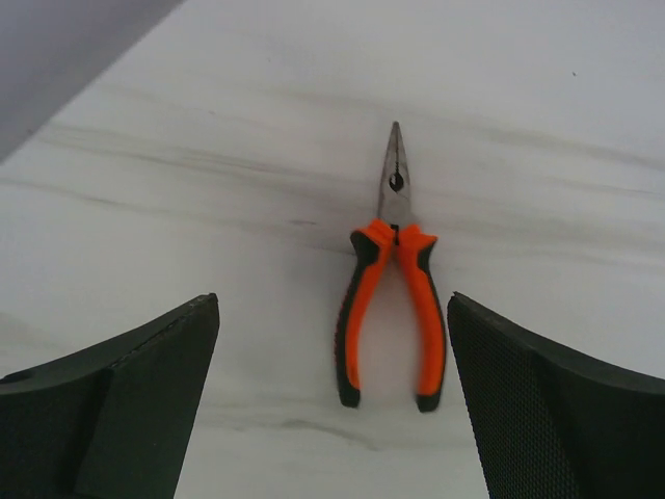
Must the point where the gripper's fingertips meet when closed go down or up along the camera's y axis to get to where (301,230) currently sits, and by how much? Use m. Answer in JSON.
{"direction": "up", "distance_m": 0.030}

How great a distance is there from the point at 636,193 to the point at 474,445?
0.638 feet

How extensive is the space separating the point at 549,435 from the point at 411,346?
0.14 meters

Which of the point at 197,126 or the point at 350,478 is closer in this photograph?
the point at 350,478

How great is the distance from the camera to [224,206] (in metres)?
0.24

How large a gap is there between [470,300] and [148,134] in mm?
220

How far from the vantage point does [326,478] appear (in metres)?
0.20

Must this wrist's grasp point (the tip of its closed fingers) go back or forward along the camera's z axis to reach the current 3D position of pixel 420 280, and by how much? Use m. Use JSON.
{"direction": "forward", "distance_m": 0.062}

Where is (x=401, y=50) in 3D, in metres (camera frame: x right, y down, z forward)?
(0.049, -0.143, 0.287)

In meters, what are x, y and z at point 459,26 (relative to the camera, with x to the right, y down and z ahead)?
(0.093, -0.165, 0.297)

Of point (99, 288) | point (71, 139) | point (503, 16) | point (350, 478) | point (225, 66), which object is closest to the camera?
point (350, 478)

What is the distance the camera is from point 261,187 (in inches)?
9.75

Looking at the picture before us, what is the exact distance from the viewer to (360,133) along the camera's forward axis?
0.868 ft

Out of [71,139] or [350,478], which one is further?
[71,139]

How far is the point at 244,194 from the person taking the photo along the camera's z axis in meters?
0.24

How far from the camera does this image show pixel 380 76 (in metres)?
0.28

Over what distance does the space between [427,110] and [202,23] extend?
0.558 ft

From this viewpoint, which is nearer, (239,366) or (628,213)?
(239,366)

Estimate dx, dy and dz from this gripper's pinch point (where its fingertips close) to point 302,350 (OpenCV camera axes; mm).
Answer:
(-10, 36, 70)

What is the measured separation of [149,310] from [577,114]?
0.996ft

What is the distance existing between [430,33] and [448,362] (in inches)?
9.06

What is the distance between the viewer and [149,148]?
0.25 metres

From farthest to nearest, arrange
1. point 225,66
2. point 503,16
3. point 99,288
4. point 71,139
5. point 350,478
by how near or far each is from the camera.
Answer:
1. point 503,16
2. point 225,66
3. point 71,139
4. point 99,288
5. point 350,478

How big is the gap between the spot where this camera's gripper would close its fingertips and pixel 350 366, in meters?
0.06

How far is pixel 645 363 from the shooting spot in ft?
0.75

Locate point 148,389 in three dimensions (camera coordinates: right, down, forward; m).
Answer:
(-0.044, 0.033, 0.097)

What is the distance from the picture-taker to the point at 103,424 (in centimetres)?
7.9
